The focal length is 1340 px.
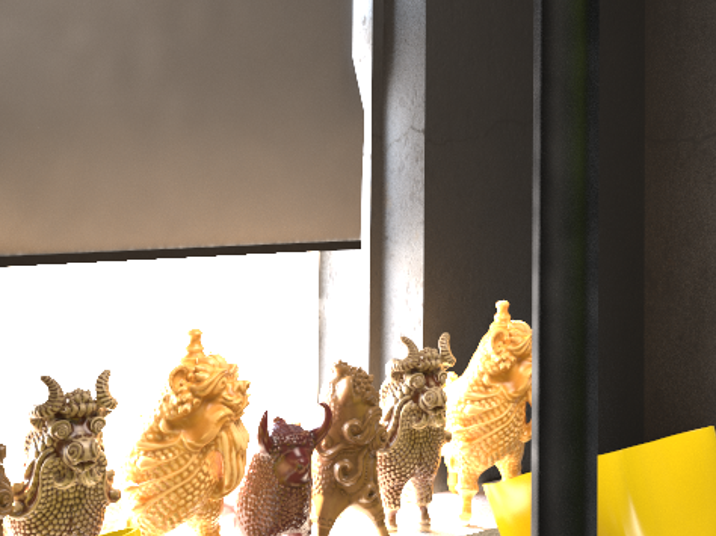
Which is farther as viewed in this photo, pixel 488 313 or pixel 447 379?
pixel 488 313

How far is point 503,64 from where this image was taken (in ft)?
14.8

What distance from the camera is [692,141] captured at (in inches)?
190

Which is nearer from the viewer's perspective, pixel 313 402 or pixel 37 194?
pixel 37 194

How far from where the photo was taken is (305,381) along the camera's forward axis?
471cm

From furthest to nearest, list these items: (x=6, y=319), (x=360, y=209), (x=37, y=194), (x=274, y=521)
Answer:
(x=360, y=209) → (x=6, y=319) → (x=37, y=194) → (x=274, y=521)

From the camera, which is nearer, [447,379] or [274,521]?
[274,521]

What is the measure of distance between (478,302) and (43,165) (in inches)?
60.8

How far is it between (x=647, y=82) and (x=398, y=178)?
117 cm

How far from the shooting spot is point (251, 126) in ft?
13.6

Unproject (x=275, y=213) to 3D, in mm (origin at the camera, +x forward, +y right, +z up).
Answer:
(4231, -258, 173)

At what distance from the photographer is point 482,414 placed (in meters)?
3.95

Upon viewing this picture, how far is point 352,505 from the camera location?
371cm

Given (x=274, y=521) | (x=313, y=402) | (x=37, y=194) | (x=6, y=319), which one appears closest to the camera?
(x=274, y=521)

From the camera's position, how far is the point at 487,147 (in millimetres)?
4484

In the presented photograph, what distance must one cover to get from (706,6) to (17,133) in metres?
2.50

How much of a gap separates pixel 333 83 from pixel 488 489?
4.78ft

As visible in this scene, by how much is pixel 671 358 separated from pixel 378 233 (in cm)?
127

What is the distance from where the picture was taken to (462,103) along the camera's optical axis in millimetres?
4398

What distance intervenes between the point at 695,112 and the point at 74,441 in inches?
106

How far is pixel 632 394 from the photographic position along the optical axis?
5028 mm

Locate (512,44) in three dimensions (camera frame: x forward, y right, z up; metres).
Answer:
(4.53, 0.53, 0.77)

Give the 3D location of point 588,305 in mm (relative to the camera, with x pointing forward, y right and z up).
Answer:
(235, 40, -7)
